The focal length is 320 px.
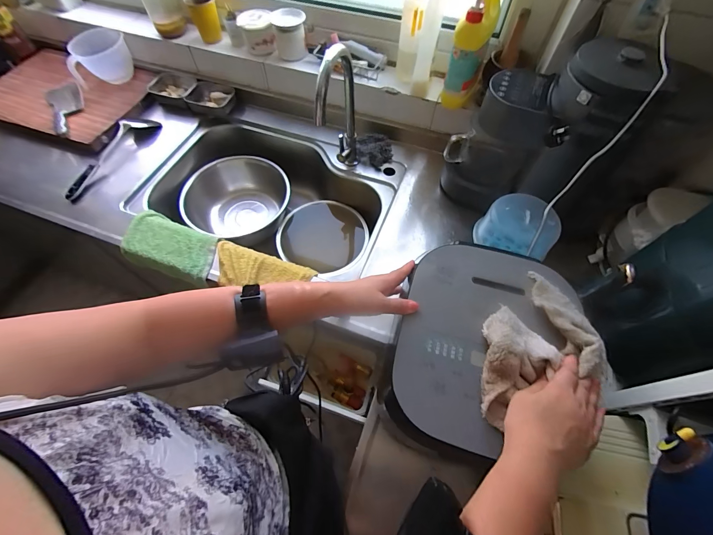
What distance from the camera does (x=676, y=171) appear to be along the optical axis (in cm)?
66.0

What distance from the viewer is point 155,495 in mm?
233

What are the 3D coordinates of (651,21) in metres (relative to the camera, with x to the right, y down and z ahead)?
(0.495, -0.412, 0.539)

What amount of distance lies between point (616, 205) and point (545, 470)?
2.026 feet

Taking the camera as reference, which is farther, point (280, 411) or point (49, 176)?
point (49, 176)

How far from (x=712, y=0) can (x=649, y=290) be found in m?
0.509

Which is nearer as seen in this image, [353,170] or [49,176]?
[353,170]

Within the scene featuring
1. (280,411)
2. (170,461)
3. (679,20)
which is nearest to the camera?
(170,461)

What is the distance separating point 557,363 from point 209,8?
1155 mm

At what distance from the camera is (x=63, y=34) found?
104.7cm

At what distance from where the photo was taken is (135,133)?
917 mm

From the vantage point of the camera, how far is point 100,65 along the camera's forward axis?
0.947 m

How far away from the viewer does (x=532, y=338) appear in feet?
1.351

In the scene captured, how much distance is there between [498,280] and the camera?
472 millimetres

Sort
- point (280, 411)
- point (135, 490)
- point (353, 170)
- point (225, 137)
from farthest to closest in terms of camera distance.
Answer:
1. point (225, 137)
2. point (353, 170)
3. point (280, 411)
4. point (135, 490)

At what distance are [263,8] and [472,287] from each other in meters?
0.967

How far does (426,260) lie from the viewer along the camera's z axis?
1.607ft

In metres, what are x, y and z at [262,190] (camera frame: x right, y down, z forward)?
(-0.311, -0.258, 1.073)

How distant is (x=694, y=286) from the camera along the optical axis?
42.7cm

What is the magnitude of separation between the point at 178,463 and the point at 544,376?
39.4cm

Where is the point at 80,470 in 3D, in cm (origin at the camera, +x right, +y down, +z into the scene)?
(-18.1, 13.3, 21.2)

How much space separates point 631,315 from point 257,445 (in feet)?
1.895
